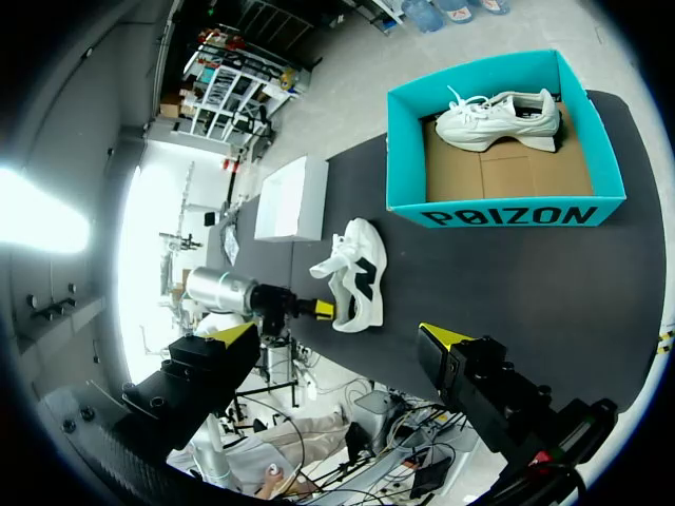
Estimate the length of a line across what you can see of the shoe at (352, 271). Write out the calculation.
Real size ≈ 24.7 cm
Edges: (337, 235), (375, 324)
Apparent size = √((375 - 337)² + (324 - 235)²) = 97 px
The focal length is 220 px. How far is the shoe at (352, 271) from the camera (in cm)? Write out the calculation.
Depth = focal length × real size / apparent size = 220 × 24.7 / 97 = 56.0 cm
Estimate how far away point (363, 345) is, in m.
0.579
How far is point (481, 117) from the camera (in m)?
0.300
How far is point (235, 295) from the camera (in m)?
0.474
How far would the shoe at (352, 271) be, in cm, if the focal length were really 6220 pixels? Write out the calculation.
Depth = focal length × real size / apparent size = 6220 × 24.7 / 97 = 1583.9 cm
